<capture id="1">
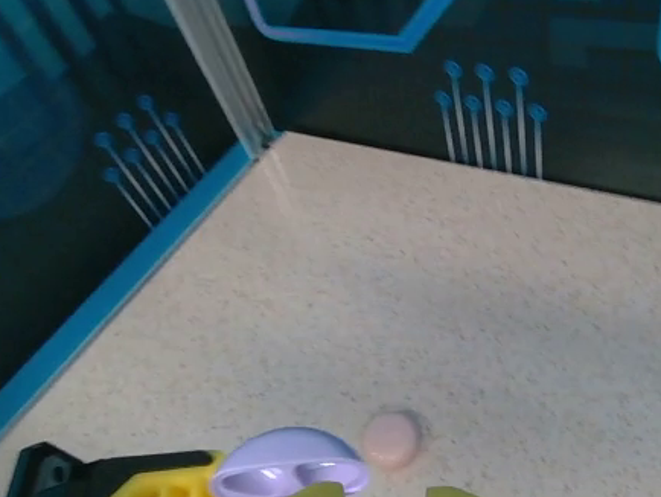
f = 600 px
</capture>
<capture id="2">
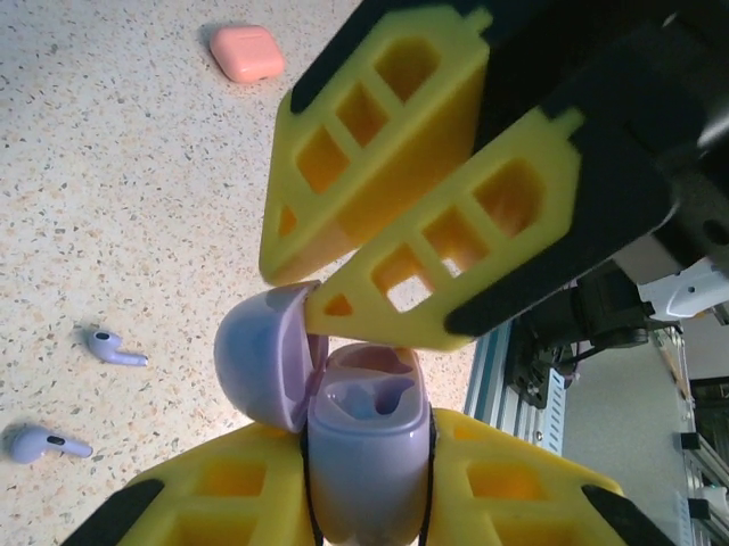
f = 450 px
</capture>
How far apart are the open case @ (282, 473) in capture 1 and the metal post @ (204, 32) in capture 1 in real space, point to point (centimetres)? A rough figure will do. 73 cm.
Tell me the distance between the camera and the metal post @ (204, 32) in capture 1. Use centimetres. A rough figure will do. 80 cm.
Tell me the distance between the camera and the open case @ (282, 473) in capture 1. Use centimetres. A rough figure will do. 17 cm.
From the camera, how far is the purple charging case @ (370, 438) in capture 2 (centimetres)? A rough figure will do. 7 cm.
